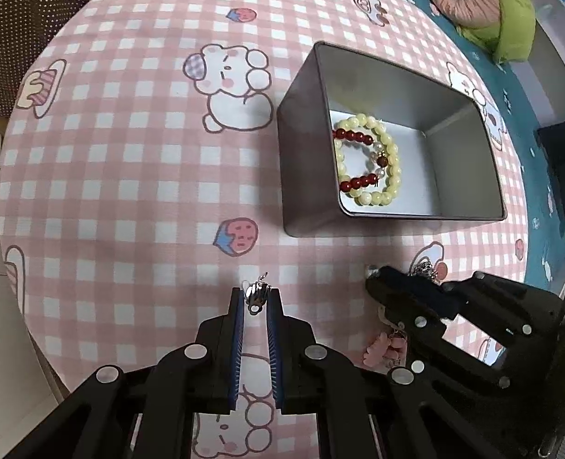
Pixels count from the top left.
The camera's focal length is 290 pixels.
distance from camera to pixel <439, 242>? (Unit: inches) 8.5
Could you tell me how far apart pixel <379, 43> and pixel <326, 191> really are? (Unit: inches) 8.9
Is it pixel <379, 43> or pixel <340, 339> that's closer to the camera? pixel <340, 339>
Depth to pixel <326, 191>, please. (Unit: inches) 4.7
